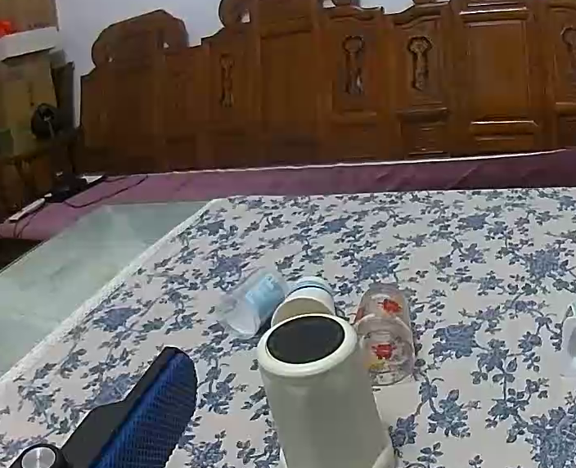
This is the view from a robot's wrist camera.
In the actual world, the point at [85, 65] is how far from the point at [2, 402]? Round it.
Taking depth into account, the point at [85, 65] and the point at [2, 402] are 199 centimeters apart.
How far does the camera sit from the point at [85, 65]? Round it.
The scene depth at the point at [85, 65] is 216 centimeters.
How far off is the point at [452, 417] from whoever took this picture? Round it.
Relative to the camera, the point at [452, 417] sits at a depth of 40 centimeters.
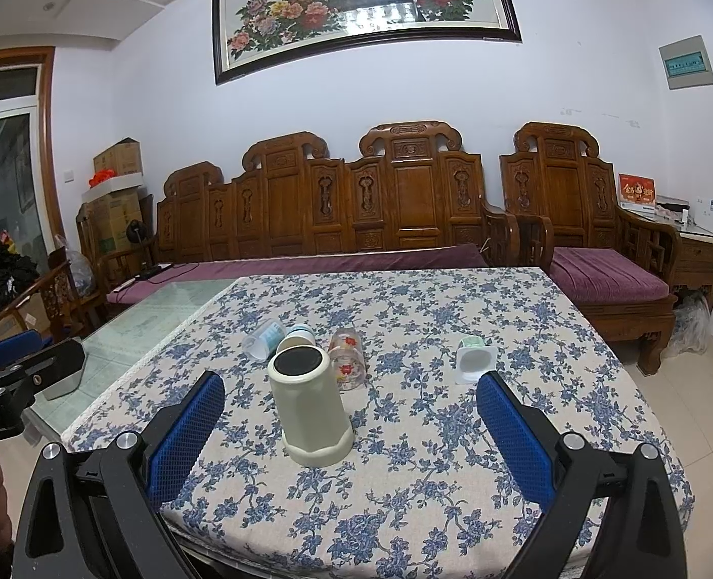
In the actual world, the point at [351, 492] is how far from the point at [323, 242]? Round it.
Taking depth into account, the point at [351, 492] and the point at [323, 242] are 143 centimeters apart.
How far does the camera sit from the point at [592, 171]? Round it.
The scene depth at the point at [592, 171] is 121 centimeters.
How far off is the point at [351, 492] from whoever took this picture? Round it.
Relative to the camera, the point at [351, 492] sits at a depth of 30 centimeters.
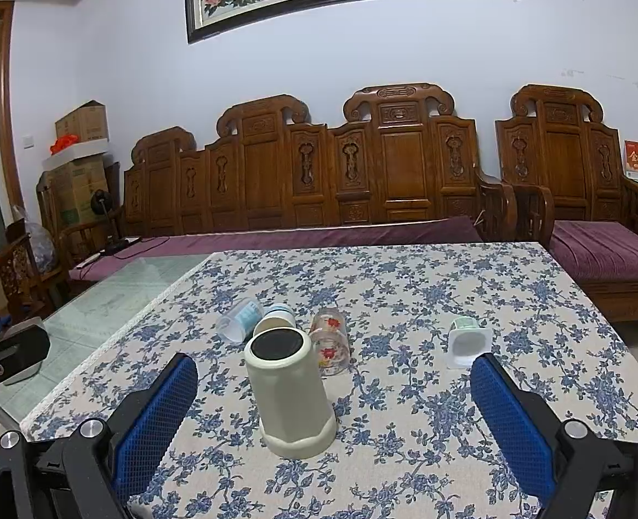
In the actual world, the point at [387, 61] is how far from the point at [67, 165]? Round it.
Taking depth into account, the point at [387, 61] and the point at [67, 165] are 197 centimeters apart.
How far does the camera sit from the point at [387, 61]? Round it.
The scene depth at the point at [387, 61] is 140 centimeters.
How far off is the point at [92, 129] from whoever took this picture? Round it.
Relative to the camera, the point at [92, 129] sits at a depth of 183 centimeters.
